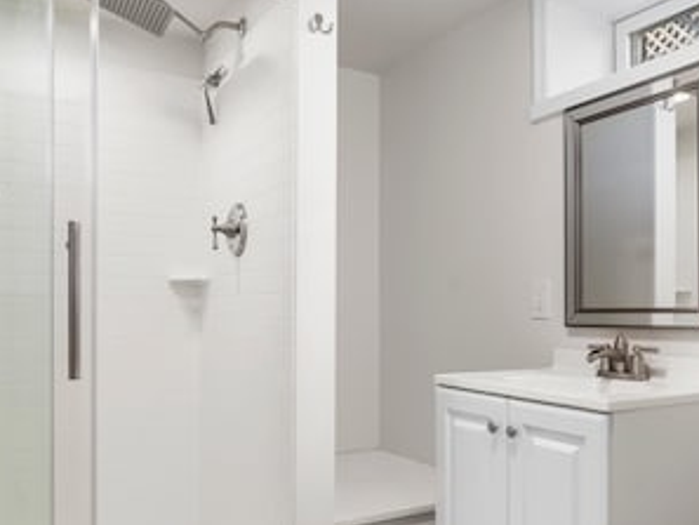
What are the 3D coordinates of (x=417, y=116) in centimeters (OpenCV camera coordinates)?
(31, -63, 300)

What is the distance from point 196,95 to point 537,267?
1.58 meters

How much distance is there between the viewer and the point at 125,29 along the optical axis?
278 centimetres

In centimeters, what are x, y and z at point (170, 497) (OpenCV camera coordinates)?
(-73, 98, 280)

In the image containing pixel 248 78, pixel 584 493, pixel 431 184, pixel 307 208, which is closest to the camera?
pixel 584 493

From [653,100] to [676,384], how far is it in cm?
81

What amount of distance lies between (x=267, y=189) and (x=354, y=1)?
827 millimetres

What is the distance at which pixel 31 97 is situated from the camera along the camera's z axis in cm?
185

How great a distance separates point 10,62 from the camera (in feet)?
6.11

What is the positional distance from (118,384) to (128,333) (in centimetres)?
21

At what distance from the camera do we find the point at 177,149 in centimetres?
289

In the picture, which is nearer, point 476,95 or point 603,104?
point 603,104

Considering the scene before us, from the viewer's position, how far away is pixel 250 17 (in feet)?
8.00

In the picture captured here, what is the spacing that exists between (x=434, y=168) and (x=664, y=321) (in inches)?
50.3

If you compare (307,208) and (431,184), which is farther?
(431,184)

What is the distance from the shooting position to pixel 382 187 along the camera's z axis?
3.26 metres

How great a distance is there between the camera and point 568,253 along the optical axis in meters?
2.19

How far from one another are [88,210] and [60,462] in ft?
3.50

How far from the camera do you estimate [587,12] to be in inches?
92.1

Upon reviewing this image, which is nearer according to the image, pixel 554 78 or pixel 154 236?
pixel 554 78

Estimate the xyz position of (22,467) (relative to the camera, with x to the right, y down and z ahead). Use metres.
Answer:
(-0.86, 0.54, 1.82)

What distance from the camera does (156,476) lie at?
2785mm

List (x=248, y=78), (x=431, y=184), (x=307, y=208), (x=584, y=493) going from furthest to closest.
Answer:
(x=431, y=184), (x=248, y=78), (x=307, y=208), (x=584, y=493)
